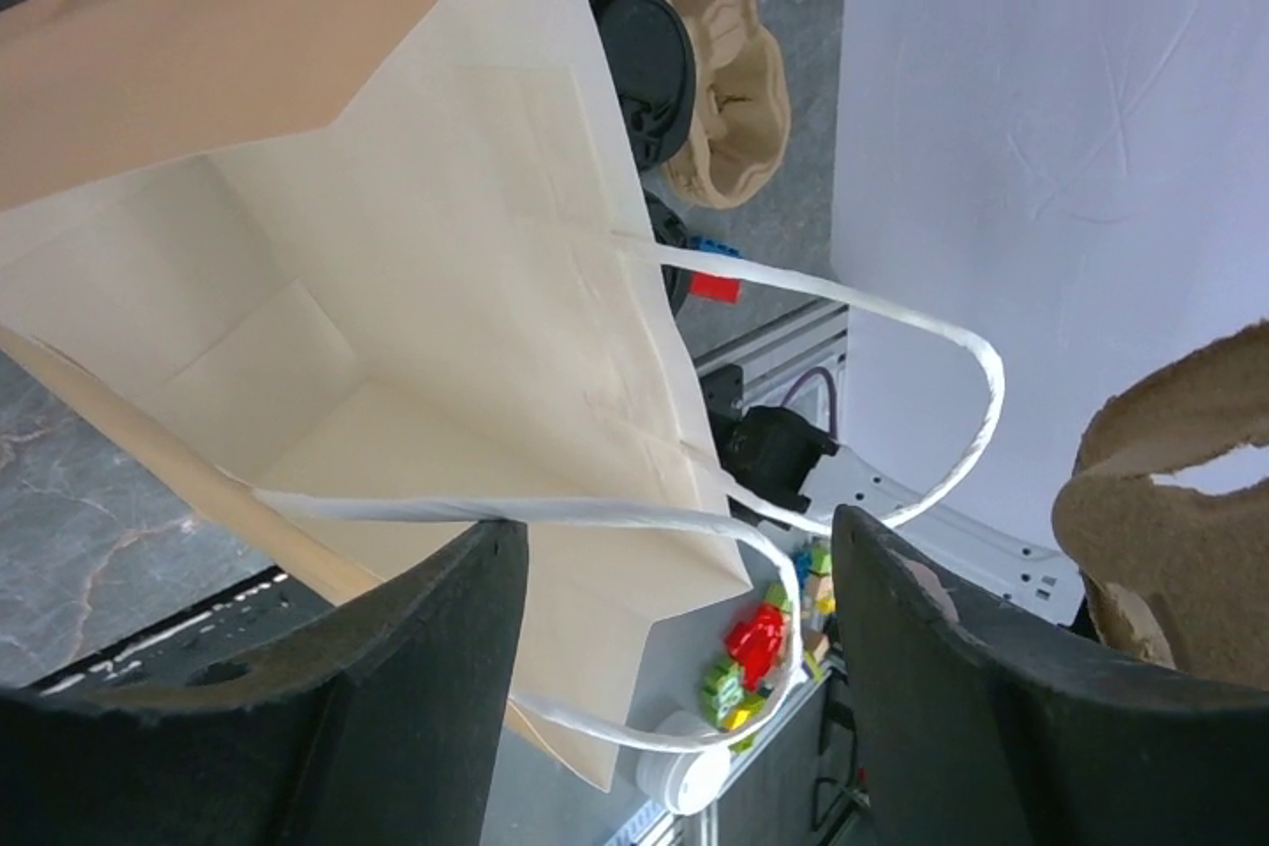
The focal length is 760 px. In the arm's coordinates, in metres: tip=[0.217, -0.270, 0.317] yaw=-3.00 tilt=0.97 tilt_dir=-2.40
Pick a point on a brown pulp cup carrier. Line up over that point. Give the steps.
Brown pulp cup carrier: at (1257, 580)
Spot straight below the gripper: (136, 298)
Gap right in the picture ≈ 0.027 m
Gap up in the picture ≈ 0.010 m (measured in the arm's xy plane; from this camera angle, the point appears below the landing spot)
Picture right, in the arm's axes = (cos(yaw), sin(yaw)) = (cos(-3.00), sin(-3.00)) = (-0.990, -0.141)
Picture up, in the arm's axes = (-sin(yaw), cos(yaw)) = (0.141, -0.990)
Move = gap right * picture right + gap up * picture up = 0.027 * (-0.990, -0.141) + 0.010 * (0.141, -0.990) = (-0.025, -0.014) m
New position = tip + move = (0.217, -0.270) + (-0.025, -0.014) = (0.192, -0.284) m
Length of the move = sqrt((-0.025)^2 + (-0.014)^2) = 0.029 m
Lined up already (within 0.02 m)? 0.029 >= 0.02, so no
